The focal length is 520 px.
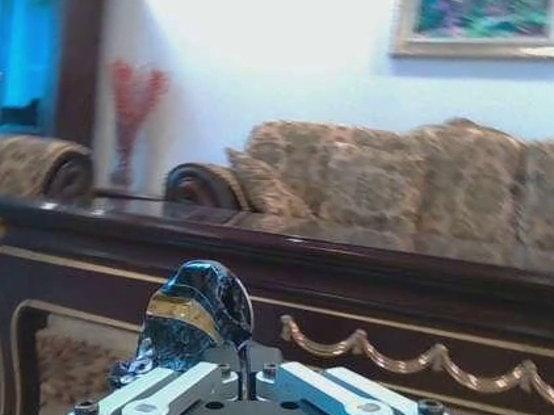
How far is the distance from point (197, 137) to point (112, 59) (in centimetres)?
79.6

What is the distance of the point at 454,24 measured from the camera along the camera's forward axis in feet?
8.991

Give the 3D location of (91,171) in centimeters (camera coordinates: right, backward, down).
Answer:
(-69.6, -187.2, -13.7)

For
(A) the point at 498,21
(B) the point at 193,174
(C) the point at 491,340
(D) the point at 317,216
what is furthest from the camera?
(A) the point at 498,21

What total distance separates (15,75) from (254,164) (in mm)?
1839

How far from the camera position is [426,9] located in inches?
109.27

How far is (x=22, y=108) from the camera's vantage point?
3.035 metres

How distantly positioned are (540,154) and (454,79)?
597 mm

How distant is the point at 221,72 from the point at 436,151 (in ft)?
4.342

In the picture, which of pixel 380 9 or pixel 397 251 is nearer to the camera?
pixel 397 251

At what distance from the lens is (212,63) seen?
3.079 m

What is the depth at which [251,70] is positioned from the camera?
9.889 ft

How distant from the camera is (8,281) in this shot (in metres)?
0.937

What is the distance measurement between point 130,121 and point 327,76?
45.87 inches

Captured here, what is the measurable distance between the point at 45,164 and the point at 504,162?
6.329ft

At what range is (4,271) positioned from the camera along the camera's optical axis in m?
0.939

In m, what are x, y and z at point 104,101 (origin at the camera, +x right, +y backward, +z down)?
(-1.122, -3.276, -0.689)

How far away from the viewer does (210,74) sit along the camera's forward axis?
3081mm

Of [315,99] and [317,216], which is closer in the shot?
[317,216]

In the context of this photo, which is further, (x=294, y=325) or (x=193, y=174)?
(x=193, y=174)

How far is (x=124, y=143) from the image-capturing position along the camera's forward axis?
3.020m

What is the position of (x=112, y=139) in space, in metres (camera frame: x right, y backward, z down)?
(-1.067, -3.258, -0.440)

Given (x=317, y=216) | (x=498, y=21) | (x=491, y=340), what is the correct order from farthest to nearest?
(x=498, y=21), (x=317, y=216), (x=491, y=340)
